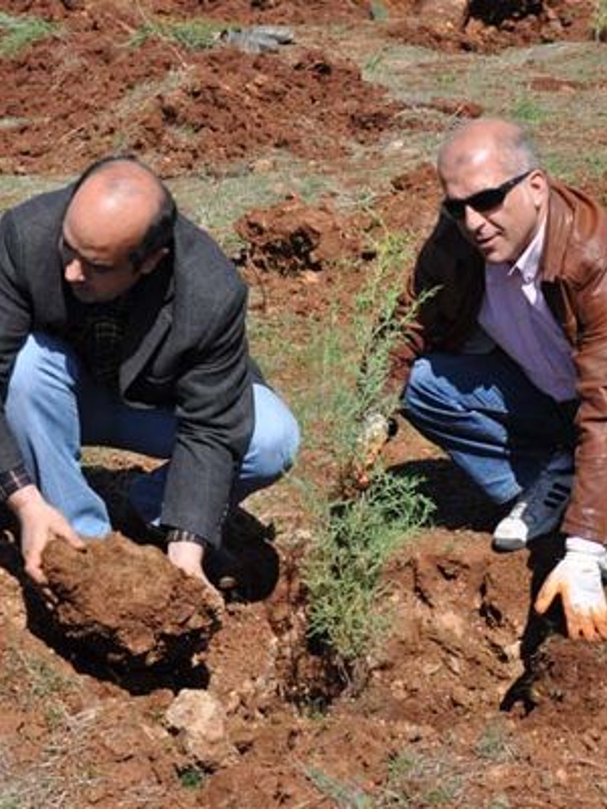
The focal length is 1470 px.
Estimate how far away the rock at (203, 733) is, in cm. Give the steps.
Edge pixels: (203, 689), (203, 766)
Actual size ~ 18.1 cm
Size in pixels = 766 - 689 = 77 px
Depth = focal length * actual size / size in pixels = 1470 * 18.1 / 77 = 345.5 cm
